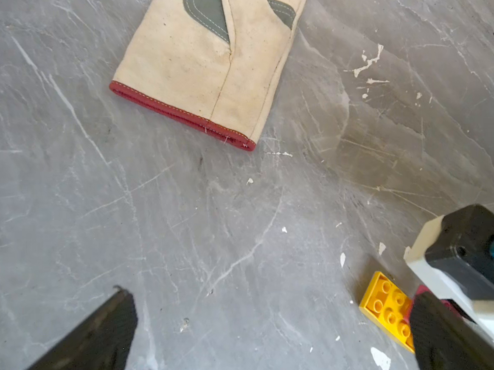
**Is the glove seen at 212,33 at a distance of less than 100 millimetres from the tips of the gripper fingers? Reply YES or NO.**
NO

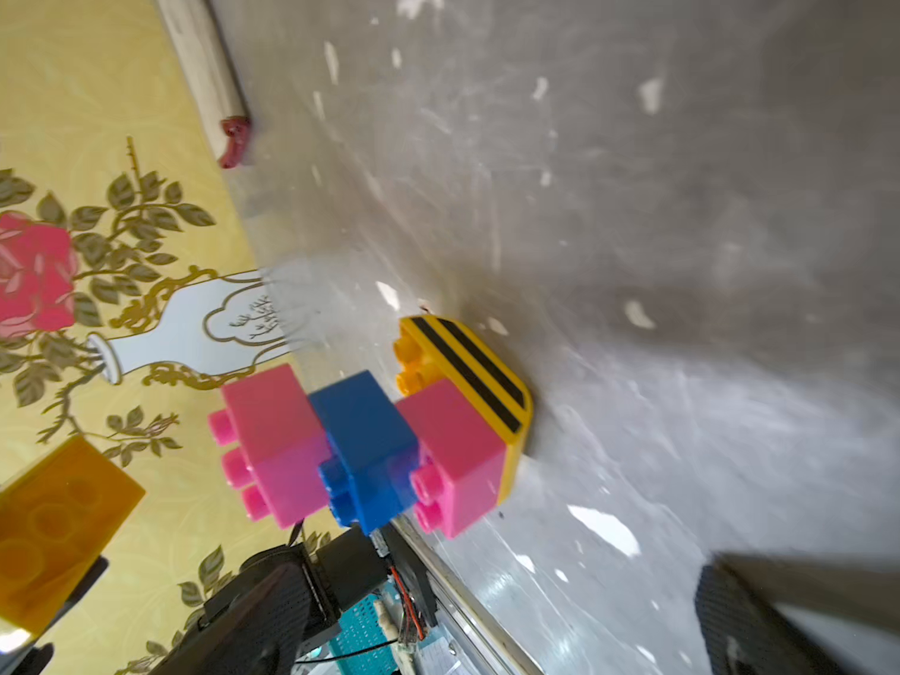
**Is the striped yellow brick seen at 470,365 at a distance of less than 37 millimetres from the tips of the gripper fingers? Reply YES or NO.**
NO

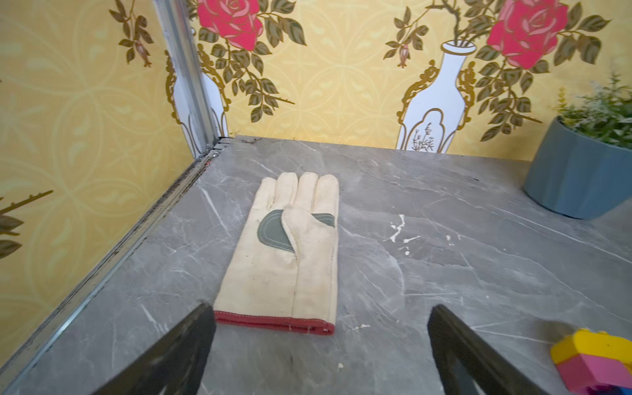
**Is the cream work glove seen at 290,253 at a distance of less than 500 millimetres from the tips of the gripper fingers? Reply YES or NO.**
YES

